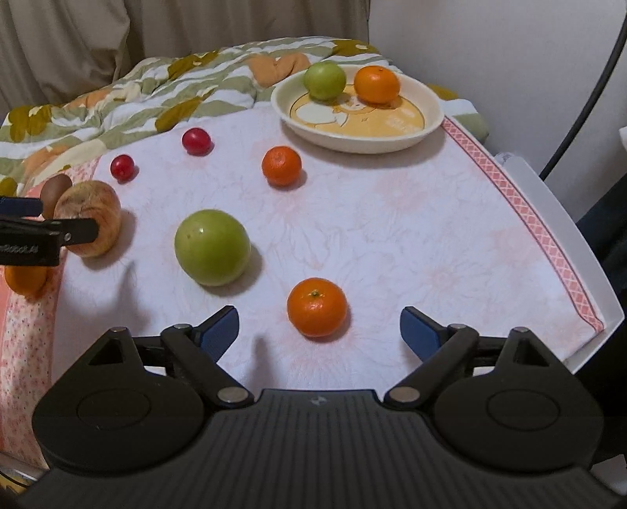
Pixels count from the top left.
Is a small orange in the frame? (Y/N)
Y

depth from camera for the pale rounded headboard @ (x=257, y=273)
no pale rounded headboard in this image

